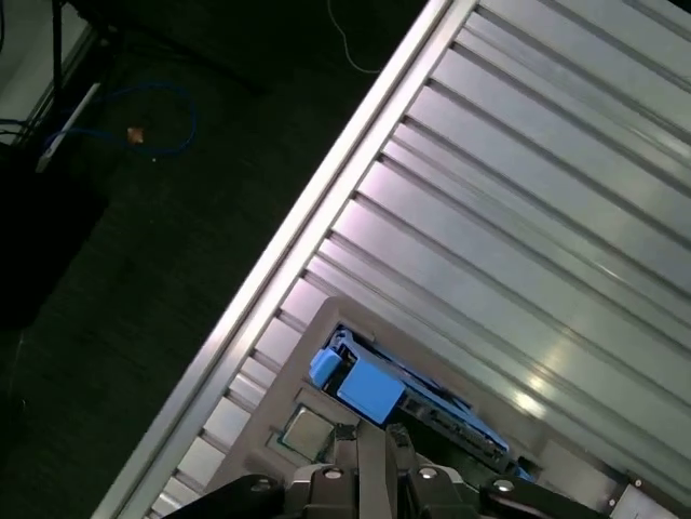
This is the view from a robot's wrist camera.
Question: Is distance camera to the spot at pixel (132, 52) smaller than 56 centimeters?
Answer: No

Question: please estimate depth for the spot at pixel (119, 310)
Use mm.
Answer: Roughly 1177 millimeters

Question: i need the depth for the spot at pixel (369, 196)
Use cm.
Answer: Roughly 36.6 centimeters

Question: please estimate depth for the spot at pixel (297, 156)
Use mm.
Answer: Roughly 1204 millimeters

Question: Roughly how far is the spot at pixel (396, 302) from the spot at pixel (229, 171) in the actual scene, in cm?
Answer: Roughly 96.2 centimeters

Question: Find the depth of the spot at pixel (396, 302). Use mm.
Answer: Roughly 360 millimeters

